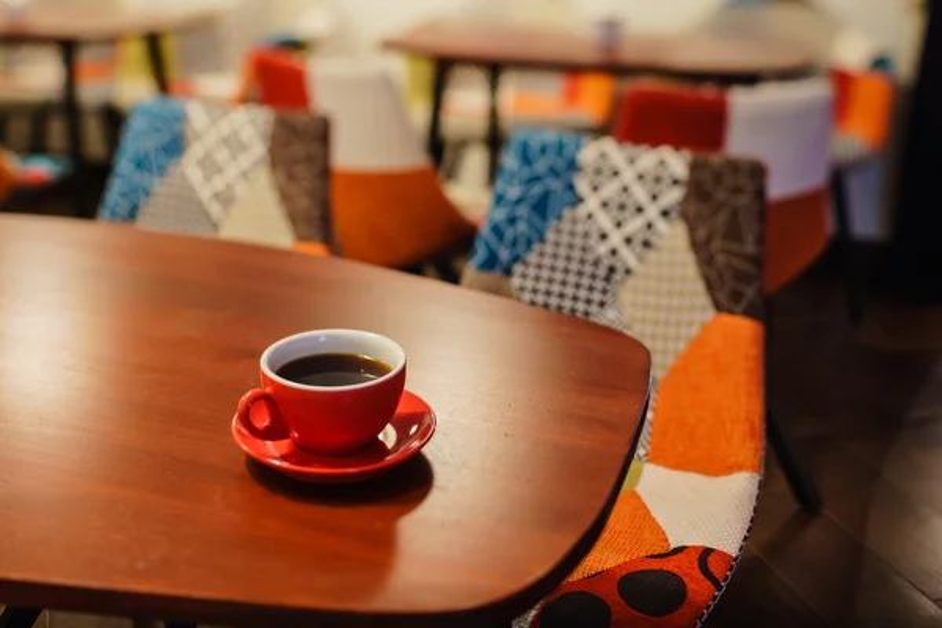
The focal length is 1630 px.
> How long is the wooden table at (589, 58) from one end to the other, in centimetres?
110.0 centimetres
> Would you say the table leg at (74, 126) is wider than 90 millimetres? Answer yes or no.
no
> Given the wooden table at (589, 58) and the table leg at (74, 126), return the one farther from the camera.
the table leg
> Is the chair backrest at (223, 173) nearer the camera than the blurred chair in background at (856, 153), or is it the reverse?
the chair backrest
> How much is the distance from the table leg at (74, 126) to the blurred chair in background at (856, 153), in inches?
88.0 inches
